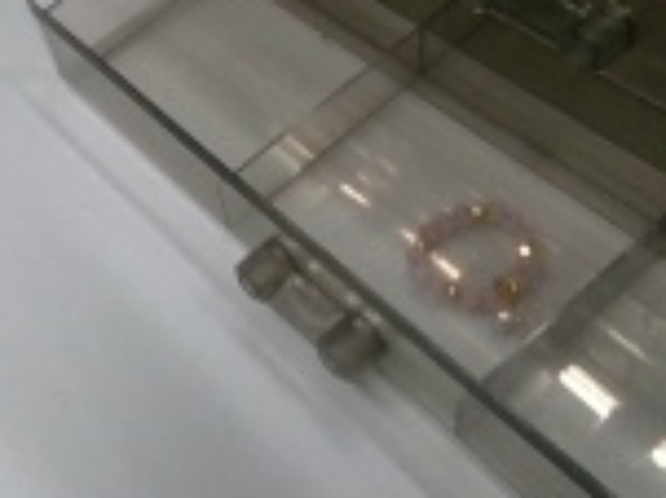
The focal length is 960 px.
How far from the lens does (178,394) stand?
0.696 ft

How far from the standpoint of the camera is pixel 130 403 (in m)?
0.212

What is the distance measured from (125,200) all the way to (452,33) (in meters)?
0.089

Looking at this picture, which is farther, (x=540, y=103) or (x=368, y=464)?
(x=540, y=103)

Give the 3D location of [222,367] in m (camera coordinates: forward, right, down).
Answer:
(0.216, -0.025, 0.027)

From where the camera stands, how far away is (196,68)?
10.47 inches

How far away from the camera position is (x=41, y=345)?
0.220m

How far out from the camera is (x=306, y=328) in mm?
219

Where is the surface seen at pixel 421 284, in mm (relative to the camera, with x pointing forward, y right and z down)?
(226, 18, 8)

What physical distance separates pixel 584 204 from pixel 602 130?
0.85 inches

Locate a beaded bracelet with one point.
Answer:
(474, 262)

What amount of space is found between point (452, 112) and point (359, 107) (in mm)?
23

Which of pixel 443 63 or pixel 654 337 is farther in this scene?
pixel 443 63

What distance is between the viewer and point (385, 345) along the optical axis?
19.8 centimetres

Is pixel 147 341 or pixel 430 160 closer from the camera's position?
pixel 147 341

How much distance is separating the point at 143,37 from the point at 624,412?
15.8 centimetres

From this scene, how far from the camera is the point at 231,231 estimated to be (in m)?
0.232

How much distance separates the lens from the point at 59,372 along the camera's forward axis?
0.216 m
